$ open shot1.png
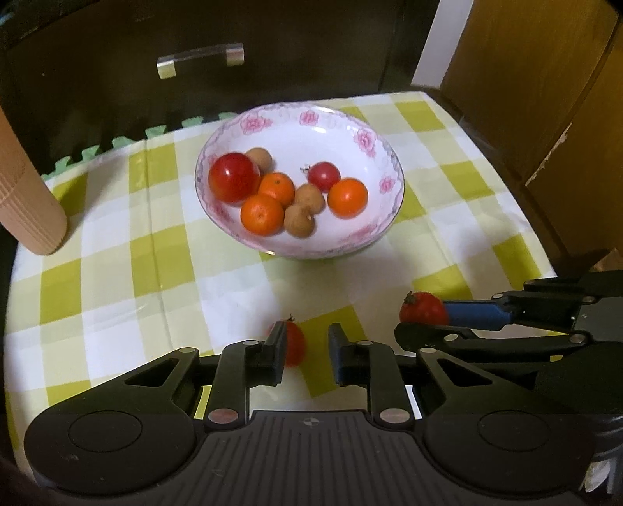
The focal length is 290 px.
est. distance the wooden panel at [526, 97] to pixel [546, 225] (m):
0.322
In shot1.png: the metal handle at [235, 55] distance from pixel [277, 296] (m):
0.233
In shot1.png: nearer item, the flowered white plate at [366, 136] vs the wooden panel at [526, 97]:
flowered white plate
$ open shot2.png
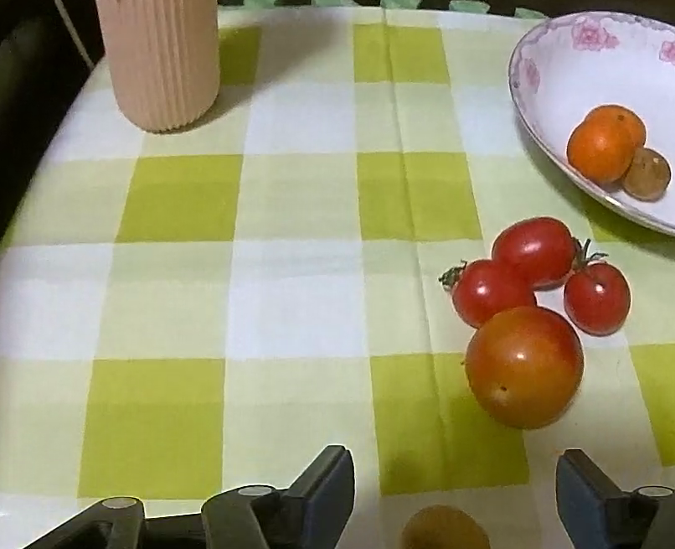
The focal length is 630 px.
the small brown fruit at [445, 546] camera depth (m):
0.171
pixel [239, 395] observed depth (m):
0.222
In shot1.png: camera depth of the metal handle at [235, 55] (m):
0.224
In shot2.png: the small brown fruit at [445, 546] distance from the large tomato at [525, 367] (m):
0.064
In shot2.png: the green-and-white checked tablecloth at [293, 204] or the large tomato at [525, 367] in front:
large tomato
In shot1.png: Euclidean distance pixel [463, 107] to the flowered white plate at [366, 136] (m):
0.688
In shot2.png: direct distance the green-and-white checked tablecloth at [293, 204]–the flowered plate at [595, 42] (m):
0.205
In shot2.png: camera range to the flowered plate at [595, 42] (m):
0.329
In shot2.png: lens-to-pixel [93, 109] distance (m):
0.316
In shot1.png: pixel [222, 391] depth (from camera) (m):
0.072
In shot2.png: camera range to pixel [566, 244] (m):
0.239
